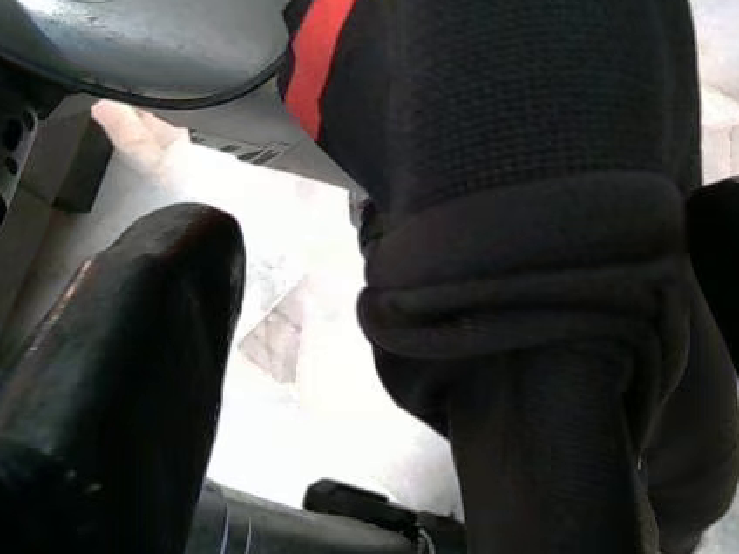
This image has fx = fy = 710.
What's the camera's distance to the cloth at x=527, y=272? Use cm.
7.7 cm.
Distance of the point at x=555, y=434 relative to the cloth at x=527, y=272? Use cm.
1.8 cm.
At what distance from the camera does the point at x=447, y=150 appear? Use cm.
8.1 cm.
